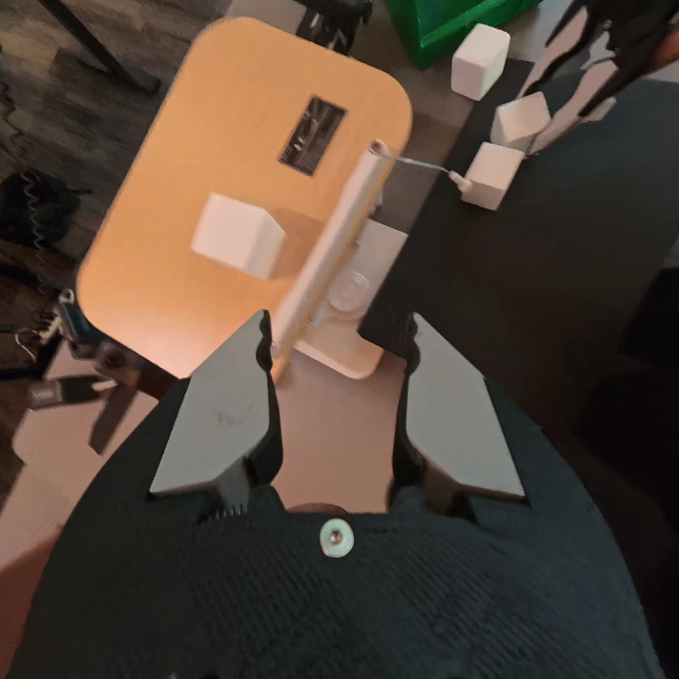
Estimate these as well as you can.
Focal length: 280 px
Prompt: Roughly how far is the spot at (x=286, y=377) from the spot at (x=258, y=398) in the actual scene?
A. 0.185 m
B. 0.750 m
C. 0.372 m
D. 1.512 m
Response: C

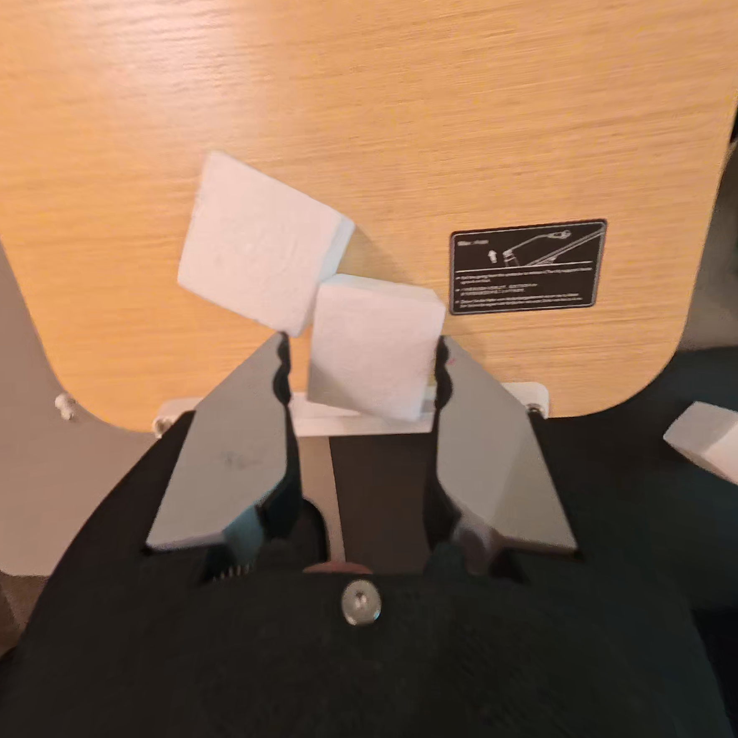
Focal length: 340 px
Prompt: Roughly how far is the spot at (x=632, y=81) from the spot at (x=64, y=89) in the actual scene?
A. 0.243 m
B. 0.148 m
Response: A

